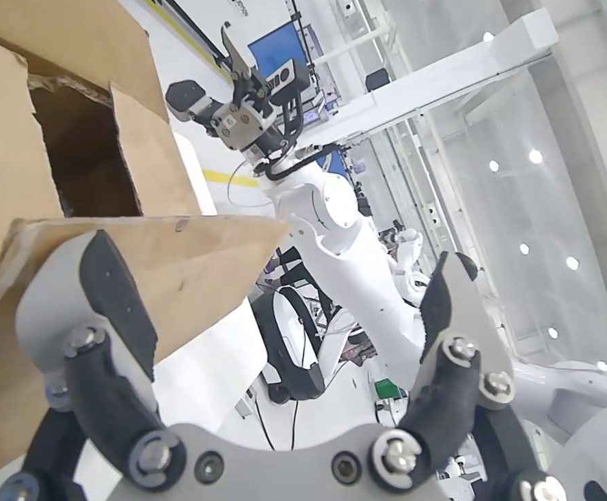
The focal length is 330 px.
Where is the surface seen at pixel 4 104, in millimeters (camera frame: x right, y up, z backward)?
(-179, 87, -172)

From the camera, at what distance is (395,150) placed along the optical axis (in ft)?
26.815

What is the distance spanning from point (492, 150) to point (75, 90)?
29.160 ft

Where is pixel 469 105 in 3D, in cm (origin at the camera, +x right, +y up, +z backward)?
(394.3, 345.2, -781.5)

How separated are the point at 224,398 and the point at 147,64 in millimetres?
546

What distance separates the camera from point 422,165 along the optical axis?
8.195 m

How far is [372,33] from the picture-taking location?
23.202 feet

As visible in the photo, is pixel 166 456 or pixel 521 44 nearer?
pixel 166 456

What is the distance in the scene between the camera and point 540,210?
694.8cm

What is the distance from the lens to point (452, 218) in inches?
325.27

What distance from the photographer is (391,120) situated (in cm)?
654.1

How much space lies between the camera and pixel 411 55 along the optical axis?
7304mm

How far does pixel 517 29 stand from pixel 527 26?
185 mm

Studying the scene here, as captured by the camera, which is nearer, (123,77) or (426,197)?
(123,77)

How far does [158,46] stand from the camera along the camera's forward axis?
2233 mm

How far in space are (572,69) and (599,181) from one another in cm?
201.2

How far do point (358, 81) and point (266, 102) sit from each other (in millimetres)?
8091

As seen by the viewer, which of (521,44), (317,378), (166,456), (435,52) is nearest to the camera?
(166,456)

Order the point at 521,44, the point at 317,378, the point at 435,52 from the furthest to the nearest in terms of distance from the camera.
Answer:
1. the point at 435,52
2. the point at 521,44
3. the point at 317,378

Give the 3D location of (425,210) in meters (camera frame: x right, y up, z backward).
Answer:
(3.031, 0.990, -8.318)

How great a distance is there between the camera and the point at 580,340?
6770mm

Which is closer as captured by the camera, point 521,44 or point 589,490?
point 589,490

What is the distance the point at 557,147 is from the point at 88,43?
8086mm
